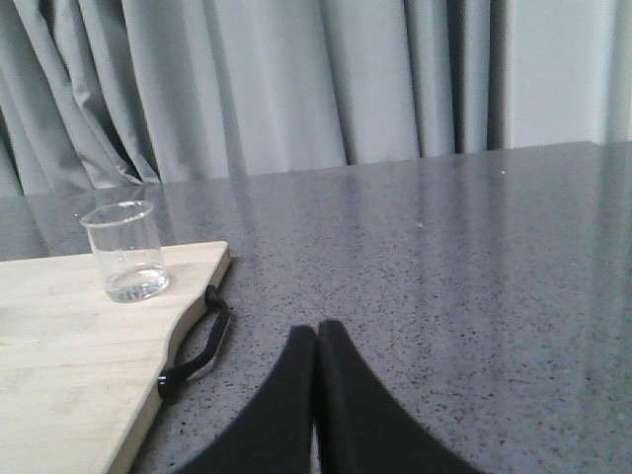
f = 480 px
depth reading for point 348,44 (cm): 69.0
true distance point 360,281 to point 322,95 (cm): 41.0
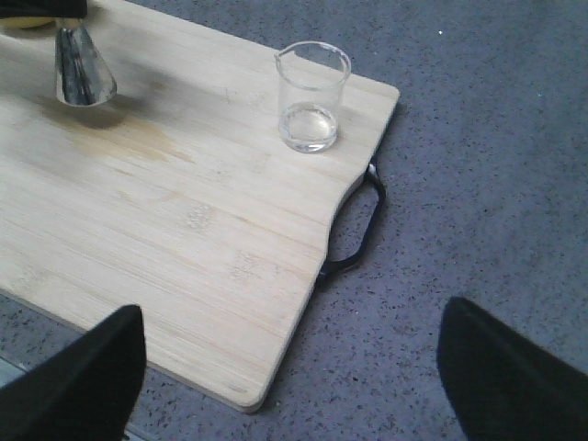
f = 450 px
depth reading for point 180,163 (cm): 31.3
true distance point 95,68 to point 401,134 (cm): 23.3
